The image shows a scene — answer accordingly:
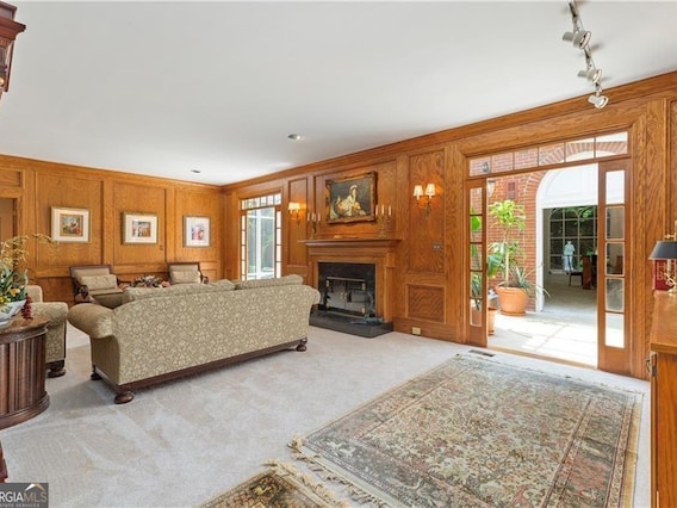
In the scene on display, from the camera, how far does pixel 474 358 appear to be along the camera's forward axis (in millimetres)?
3864

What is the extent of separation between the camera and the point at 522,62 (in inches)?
114

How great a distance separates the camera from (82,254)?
6.96 m

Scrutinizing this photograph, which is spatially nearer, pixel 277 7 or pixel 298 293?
pixel 277 7

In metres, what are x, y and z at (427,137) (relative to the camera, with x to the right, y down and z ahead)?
(1.24, -1.62, 4.85)

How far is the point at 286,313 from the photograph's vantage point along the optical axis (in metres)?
4.03

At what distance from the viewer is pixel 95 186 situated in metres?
7.09

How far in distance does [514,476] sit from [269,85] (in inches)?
141

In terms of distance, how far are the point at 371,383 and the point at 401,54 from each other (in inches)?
111

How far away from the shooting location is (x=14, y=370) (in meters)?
2.61

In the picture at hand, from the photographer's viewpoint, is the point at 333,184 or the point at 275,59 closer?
the point at 275,59

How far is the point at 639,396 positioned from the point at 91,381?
15.7 feet

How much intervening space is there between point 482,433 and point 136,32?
12.1ft

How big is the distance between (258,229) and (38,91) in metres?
4.93

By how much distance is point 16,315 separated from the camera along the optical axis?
2.99 metres

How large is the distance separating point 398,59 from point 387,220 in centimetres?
282

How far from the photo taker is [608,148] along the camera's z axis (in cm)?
348

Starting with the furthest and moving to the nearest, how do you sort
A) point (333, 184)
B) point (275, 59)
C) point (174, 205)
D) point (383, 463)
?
point (174, 205)
point (333, 184)
point (275, 59)
point (383, 463)

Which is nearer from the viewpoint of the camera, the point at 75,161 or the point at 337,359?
the point at 337,359

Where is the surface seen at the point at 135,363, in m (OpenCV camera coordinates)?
(-1.65, 0.89, 2.94)

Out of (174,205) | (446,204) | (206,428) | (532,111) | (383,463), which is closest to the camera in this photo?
(383,463)

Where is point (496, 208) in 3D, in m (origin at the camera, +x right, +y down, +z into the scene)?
(3.11, -0.90, 6.76)

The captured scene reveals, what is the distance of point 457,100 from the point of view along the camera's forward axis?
3.68 m
